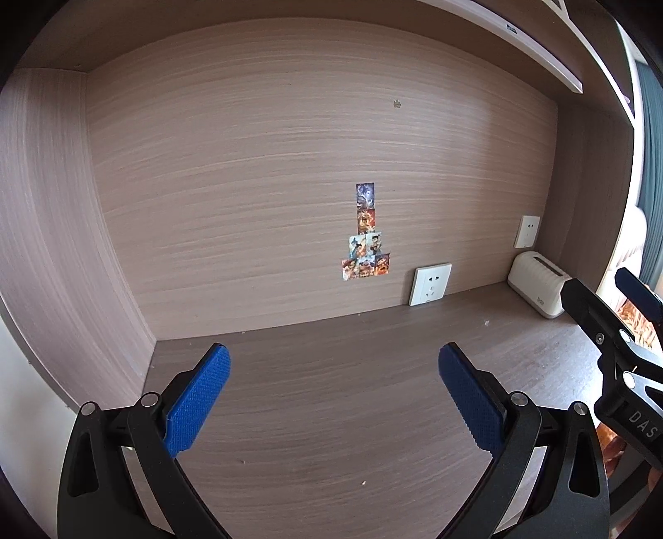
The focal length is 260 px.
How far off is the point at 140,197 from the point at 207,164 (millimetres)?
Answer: around 113 mm
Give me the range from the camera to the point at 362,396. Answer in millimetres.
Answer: around 329 mm
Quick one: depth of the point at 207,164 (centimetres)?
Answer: around 28.0 cm
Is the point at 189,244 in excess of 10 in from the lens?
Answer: yep
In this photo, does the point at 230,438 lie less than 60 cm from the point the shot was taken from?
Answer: yep
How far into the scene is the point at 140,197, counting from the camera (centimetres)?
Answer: around 27.1 cm
